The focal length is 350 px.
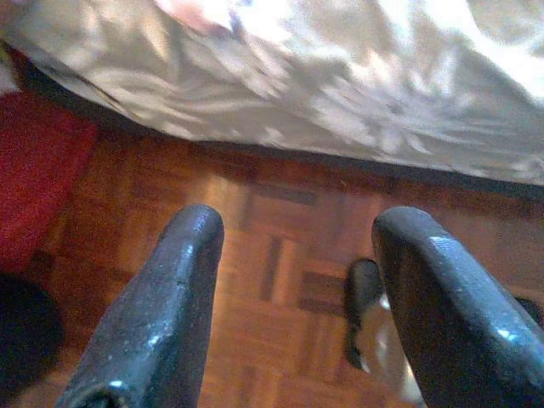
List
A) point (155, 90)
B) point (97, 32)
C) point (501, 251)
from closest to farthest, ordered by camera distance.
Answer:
point (97, 32) → point (155, 90) → point (501, 251)

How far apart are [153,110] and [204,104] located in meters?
0.081

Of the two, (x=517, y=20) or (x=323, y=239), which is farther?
(x=323, y=239)

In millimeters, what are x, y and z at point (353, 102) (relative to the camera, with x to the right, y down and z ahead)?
(81, -101, 341)

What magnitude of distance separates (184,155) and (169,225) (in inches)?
24.54

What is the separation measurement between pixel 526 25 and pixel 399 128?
14.2 cm

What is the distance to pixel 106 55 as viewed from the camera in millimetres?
342

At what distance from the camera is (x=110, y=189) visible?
68.8cm

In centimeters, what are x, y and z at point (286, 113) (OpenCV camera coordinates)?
(1.6, -10.1, 38.3)

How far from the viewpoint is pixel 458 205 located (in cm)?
65.5

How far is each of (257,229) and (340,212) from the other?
0.538 ft

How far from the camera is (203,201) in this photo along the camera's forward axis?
677 mm

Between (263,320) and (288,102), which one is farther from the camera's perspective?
(263,320)

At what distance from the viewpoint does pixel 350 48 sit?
11.17 inches

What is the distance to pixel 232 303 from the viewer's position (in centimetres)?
66.4

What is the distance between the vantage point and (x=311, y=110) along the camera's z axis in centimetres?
36.8

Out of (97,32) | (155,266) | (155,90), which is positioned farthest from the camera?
(155,90)

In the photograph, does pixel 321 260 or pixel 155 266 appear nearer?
pixel 155 266

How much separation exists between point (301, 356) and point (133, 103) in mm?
529

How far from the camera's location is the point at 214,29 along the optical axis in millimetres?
281

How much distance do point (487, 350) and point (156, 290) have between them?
2.25 inches

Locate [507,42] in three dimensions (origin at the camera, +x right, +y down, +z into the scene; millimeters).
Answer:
(183, -124, 261)

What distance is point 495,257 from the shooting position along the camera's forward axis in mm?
647
